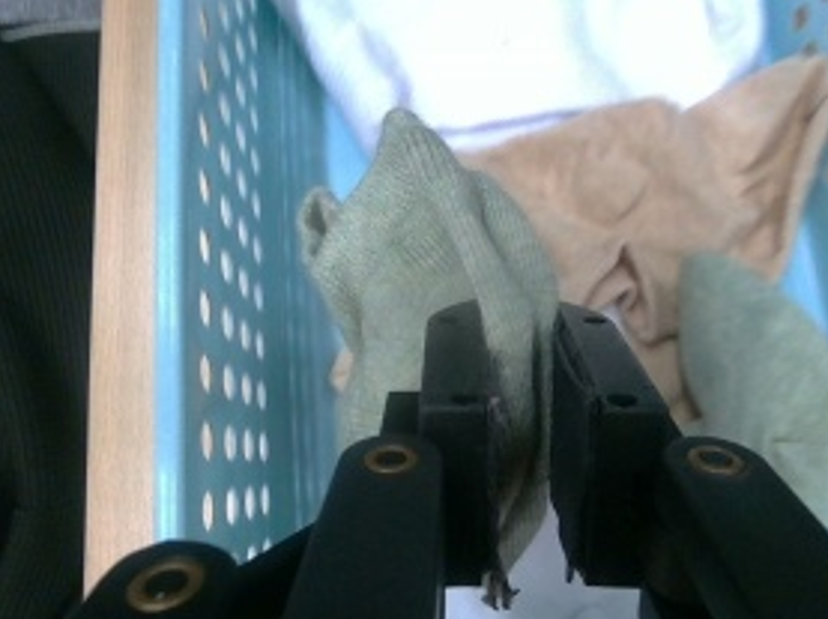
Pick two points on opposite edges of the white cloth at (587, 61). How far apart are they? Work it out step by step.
Real size ≈ 16.1 cm
Edge pixels: (312, 61), (754, 61)
Size in the image = 754 - 312 = 442 px
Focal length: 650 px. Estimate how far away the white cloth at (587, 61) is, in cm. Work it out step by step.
Depth = focal length * real size / size in the image = 650 * 16.1 / 442 = 23.7 cm
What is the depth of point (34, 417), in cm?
22.4
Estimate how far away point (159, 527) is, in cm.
12.5
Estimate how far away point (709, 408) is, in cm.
18.0
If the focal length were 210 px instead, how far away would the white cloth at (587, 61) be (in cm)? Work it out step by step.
Depth = focal length * real size / size in the image = 210 * 16.1 / 442 = 7.6 cm
